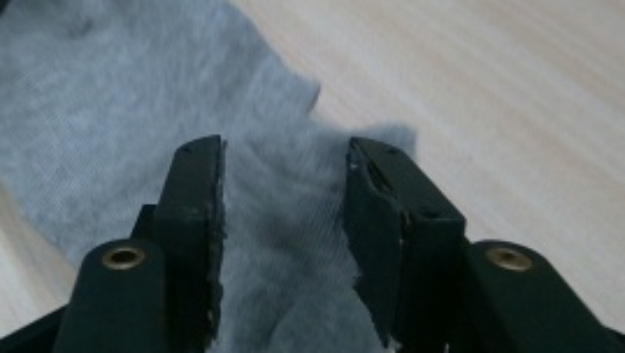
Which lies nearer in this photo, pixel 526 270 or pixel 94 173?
pixel 526 270

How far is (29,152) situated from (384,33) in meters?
0.12

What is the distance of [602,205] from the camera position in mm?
152

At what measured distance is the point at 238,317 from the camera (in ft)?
0.33

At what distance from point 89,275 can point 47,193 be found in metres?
0.08

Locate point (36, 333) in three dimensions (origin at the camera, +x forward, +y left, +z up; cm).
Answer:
(5.8, 3.3, -1.9)

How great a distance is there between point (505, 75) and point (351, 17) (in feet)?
0.17

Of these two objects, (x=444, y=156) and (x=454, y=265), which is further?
(x=444, y=156)

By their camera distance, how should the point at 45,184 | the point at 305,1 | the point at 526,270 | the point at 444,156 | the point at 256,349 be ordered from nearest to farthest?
the point at 526,270, the point at 256,349, the point at 45,184, the point at 444,156, the point at 305,1

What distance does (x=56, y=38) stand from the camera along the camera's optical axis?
0.504ft

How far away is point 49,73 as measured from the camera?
0.15 m

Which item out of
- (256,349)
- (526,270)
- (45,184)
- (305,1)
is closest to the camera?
(526,270)

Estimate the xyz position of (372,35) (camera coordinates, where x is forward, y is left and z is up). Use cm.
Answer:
(17.3, -2.0, 4.8)

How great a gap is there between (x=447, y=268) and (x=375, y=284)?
13mm

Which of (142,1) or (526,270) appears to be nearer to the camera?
(526,270)

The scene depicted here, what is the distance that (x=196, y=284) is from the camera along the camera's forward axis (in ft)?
0.23

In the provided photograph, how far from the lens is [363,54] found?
169mm

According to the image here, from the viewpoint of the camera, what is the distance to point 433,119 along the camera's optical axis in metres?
0.16

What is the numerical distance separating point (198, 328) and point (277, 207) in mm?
47

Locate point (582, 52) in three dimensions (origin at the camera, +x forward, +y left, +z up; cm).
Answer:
(17.7, -8.8, 4.1)

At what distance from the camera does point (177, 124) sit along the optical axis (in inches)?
5.58

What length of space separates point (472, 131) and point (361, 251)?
86mm

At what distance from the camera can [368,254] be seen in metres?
0.09
